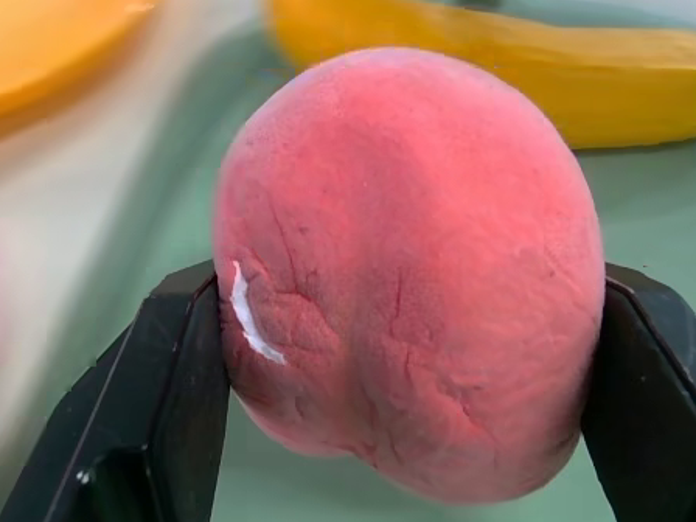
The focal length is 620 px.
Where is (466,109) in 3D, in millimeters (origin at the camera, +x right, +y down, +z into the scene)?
(15, -20, 80)

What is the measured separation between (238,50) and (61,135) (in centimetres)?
7.2

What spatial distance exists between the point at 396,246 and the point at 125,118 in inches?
6.52

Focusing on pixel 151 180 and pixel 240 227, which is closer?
pixel 240 227

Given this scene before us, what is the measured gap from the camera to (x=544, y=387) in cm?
7.6

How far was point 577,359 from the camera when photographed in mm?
78

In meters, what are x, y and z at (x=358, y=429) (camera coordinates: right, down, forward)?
(0.001, 0.022, 0.081)

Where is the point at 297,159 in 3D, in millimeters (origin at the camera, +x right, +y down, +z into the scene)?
(-7, -13, 80)

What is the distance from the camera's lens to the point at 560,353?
0.08 meters

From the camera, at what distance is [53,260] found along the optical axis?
172 mm

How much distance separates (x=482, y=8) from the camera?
0.23 meters

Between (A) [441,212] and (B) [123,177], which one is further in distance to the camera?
(B) [123,177]

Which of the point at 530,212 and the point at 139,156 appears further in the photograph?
the point at 139,156

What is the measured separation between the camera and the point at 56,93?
8.58 inches

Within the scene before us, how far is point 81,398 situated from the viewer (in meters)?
0.07

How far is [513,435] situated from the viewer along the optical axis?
0.08 metres

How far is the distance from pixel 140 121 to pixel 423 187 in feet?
0.53

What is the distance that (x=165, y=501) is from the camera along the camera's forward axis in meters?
0.06

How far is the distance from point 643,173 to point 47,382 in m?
0.17

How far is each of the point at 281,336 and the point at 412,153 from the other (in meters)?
0.03
